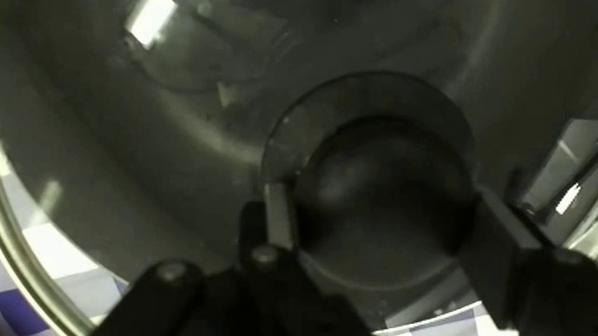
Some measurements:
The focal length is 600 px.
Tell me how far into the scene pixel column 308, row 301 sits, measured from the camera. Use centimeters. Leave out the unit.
10.5

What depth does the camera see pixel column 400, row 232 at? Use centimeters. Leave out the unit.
15.5

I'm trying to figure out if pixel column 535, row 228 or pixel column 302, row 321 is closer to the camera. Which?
pixel column 302, row 321

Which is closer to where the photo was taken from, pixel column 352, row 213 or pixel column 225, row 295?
pixel column 225, row 295

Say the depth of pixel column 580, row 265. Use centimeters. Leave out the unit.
12.8

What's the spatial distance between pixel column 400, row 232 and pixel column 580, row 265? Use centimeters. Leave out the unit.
4.2

